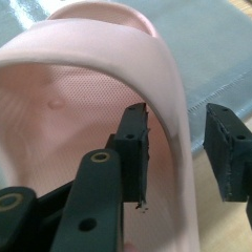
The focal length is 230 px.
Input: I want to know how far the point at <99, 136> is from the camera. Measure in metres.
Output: 0.162m.
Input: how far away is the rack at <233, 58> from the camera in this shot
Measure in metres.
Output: 0.185m.
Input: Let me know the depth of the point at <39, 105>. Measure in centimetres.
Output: 15.4cm.
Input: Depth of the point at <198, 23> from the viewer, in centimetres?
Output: 20.8cm.
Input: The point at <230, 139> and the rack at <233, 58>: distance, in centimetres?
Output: 13.6cm.
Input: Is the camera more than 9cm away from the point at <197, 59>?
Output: Yes.
